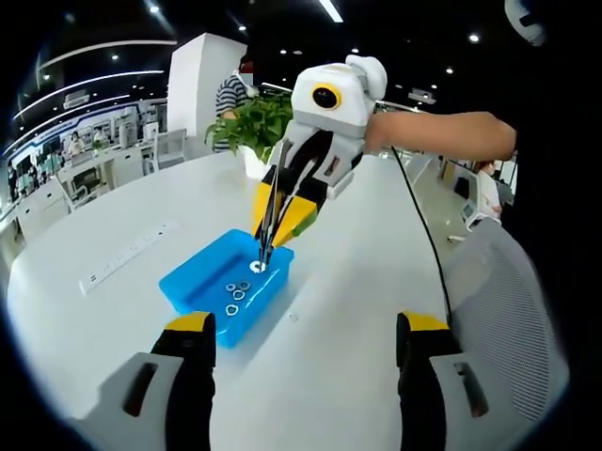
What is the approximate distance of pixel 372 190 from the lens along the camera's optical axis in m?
0.756

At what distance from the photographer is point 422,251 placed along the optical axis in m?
0.411

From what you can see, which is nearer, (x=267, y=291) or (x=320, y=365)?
(x=320, y=365)

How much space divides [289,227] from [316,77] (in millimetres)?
131

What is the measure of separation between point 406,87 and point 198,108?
5.123 metres

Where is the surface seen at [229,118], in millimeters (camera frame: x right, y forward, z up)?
(-258, 581, 370)

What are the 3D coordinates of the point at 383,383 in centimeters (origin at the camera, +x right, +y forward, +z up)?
(9.2, 16.4, -18.5)

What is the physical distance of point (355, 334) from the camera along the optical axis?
230mm

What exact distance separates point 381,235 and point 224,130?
57.7 cm

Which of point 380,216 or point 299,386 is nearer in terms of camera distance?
point 299,386

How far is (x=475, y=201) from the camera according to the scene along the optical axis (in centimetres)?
148.5

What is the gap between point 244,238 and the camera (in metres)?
0.321

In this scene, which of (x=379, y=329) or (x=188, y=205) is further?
(x=188, y=205)

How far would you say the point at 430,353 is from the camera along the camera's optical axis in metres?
0.057

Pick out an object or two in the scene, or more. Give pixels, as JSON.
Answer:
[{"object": "pale ring", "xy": [260, 267]}]

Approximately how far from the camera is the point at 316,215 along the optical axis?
168 mm

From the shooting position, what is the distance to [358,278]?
326 mm

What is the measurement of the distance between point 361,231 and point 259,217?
1.146ft
